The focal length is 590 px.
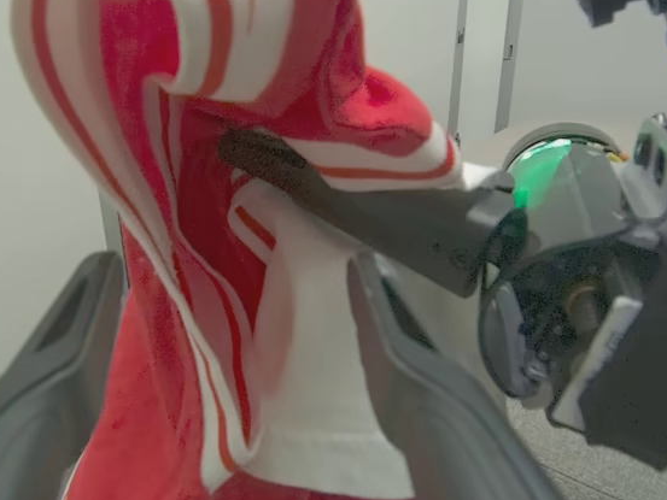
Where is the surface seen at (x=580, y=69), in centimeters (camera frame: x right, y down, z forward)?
(48.9, -36.2, 122.9)

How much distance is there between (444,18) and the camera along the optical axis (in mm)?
1330

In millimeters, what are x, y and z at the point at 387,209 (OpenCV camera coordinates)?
(12, -10, 139)

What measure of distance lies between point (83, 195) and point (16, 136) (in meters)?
0.116

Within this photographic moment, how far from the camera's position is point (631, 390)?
0.118 metres

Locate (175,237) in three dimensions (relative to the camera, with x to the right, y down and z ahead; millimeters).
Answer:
(-33, -3, 122)

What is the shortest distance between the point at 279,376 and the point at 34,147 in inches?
23.66

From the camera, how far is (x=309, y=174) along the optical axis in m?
0.137

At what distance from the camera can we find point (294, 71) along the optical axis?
10.9 cm

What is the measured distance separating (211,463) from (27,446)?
82mm

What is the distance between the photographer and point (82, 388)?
0.080 m

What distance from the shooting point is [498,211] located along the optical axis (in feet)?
0.452

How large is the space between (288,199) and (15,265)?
0.618m

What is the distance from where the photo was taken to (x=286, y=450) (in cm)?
15.0

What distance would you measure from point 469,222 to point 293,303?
0.149 ft

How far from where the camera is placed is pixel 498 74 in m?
1.346

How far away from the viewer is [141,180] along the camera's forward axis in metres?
0.106
